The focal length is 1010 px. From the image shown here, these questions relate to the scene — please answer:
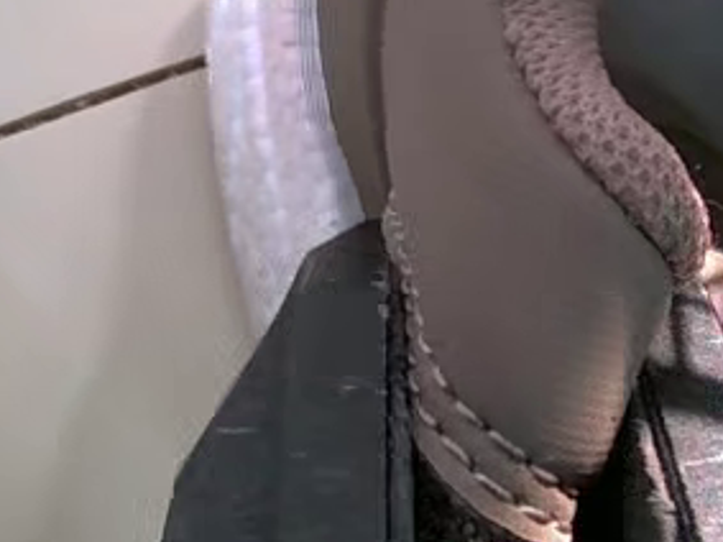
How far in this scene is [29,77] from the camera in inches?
5.83

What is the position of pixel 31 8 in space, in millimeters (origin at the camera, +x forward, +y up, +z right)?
(151, 40, -50)

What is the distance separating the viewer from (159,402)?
138 mm

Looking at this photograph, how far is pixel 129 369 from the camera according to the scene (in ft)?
0.454

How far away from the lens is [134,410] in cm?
13.7

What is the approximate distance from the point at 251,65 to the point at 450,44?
55 millimetres

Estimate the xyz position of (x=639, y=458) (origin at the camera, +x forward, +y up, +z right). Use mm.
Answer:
(63, -11, 17)

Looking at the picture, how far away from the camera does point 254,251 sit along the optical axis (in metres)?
0.113

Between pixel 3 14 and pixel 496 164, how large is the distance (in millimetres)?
114

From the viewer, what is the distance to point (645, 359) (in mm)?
66

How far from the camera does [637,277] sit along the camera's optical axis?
0.059 meters

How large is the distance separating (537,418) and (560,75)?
2.1 cm

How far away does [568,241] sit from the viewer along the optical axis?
5.9 cm

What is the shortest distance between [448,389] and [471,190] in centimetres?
1.2

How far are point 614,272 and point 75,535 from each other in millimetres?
94

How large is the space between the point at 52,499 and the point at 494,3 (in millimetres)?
97

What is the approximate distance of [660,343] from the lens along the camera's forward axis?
67mm

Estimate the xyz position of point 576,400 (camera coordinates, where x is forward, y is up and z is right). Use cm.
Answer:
(6.1, -0.8, 1.3)
